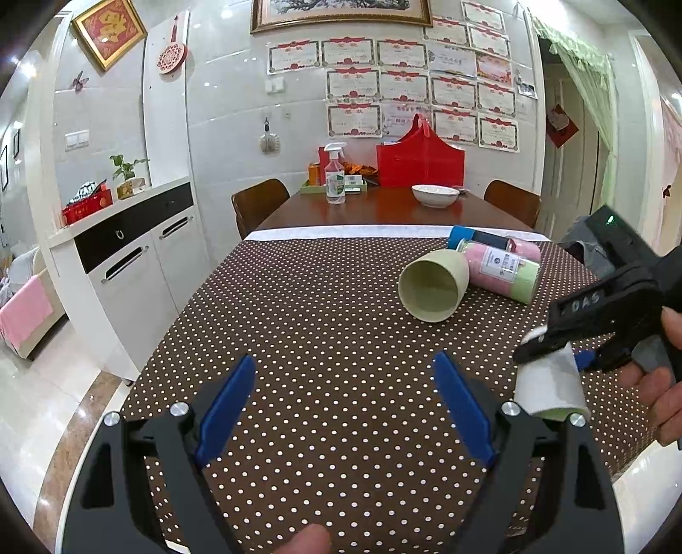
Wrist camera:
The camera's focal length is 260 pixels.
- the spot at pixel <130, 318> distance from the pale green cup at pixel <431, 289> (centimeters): 116.0
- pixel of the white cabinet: <128, 255>
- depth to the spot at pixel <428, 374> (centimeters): 24.6
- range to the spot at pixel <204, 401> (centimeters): 7.5
